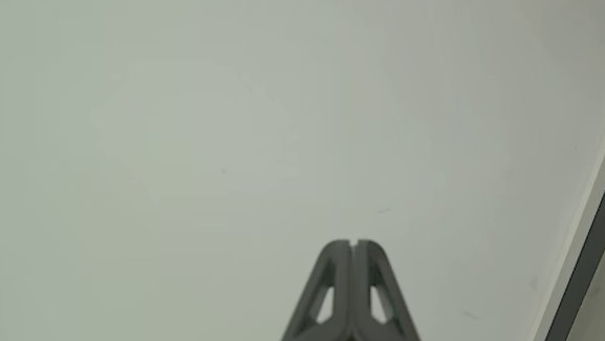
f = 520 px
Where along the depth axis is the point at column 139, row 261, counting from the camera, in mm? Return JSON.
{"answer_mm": 814}

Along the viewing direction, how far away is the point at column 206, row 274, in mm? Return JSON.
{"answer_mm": 823}

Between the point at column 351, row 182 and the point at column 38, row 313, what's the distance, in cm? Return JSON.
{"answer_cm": 56.1}

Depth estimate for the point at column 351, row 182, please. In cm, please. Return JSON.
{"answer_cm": 74.0}

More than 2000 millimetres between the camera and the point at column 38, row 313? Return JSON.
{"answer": false}

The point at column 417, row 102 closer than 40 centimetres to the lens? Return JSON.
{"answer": false}

